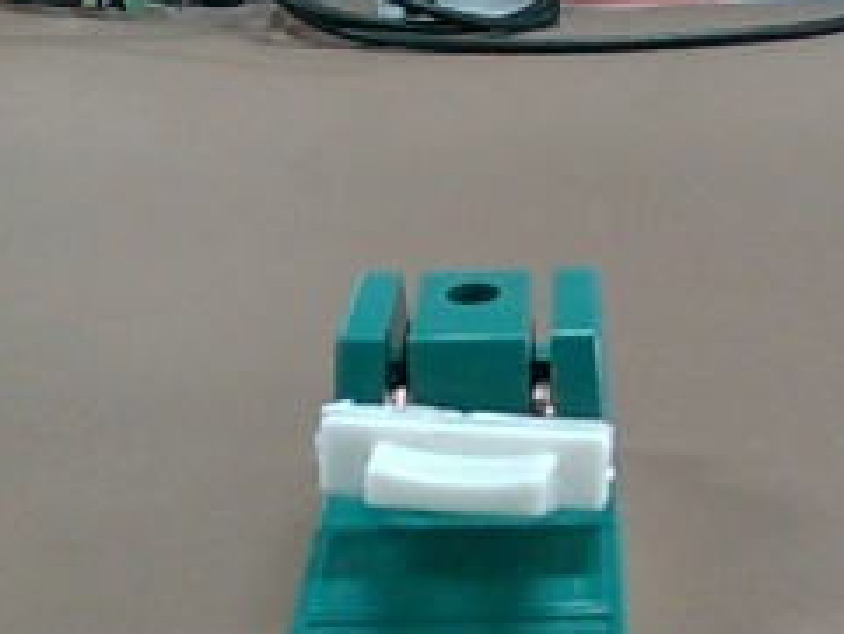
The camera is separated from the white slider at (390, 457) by 172 millimeters.
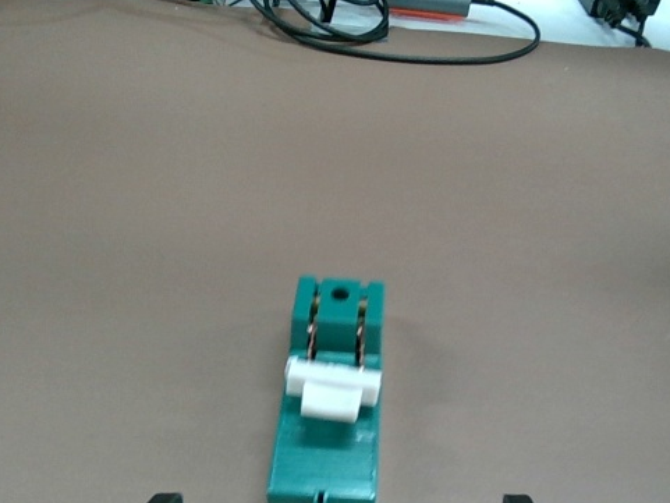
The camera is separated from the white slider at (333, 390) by 217 millimeters.
